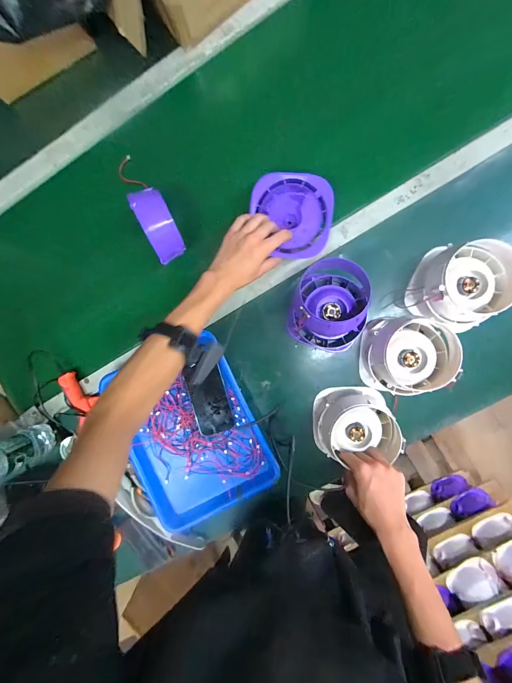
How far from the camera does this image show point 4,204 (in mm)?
598

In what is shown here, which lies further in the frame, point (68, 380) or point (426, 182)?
point (68, 380)

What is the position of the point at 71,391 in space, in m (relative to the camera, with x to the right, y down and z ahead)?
(-0.381, 0.104, 0.585)

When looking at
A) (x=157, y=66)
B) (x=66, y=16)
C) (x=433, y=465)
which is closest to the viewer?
(x=66, y=16)

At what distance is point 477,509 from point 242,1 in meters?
1.46

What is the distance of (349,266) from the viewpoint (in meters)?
0.48

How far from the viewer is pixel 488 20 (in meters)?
0.61

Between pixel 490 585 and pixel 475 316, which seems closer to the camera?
pixel 475 316

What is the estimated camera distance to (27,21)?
0.40 meters

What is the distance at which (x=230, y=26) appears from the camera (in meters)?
0.52

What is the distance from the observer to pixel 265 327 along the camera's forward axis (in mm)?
569

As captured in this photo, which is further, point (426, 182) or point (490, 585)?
point (490, 585)

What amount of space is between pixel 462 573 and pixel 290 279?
958mm

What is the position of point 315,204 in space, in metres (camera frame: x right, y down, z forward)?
(0.102, -0.235, 0.486)

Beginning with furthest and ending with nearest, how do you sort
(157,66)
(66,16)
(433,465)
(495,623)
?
(433,465) > (495,623) > (157,66) > (66,16)

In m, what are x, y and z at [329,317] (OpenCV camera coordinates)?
(0.126, -0.042, 0.485)

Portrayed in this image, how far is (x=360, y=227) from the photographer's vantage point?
526 mm

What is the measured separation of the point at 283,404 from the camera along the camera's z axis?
1.867 feet

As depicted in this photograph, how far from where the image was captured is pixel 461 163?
0.51 metres

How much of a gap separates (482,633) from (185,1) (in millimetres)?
1440

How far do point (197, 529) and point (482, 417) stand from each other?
1198 millimetres

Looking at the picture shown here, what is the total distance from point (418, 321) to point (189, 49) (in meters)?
0.65

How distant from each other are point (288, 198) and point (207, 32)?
1.130ft
